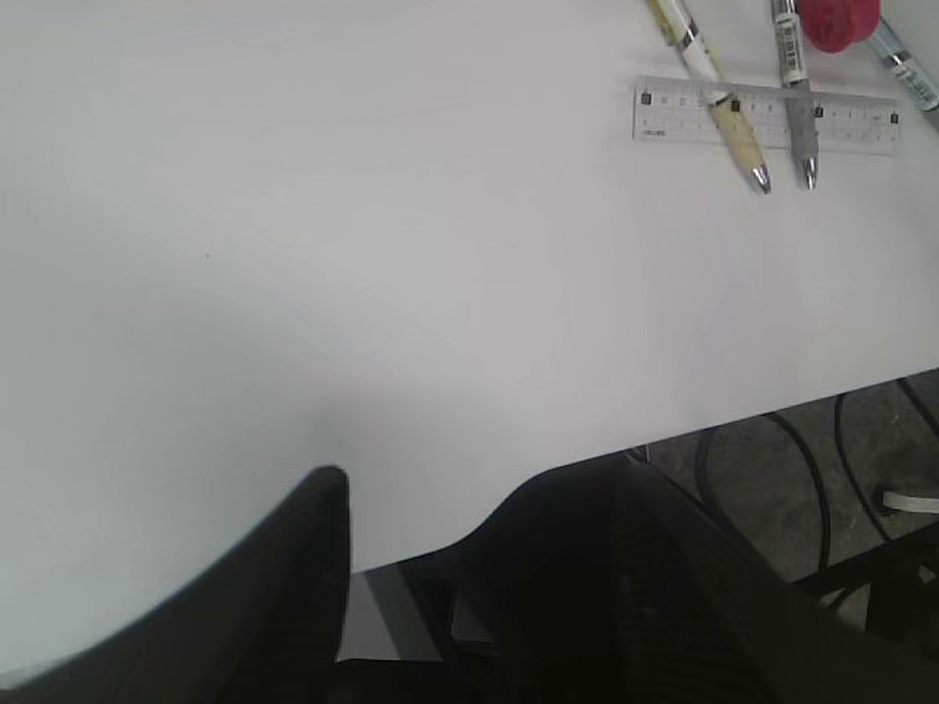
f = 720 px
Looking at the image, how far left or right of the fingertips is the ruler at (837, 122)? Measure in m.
right 0.192

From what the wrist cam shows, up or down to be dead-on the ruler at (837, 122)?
up

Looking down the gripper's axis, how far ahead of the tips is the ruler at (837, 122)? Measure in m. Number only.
0.304

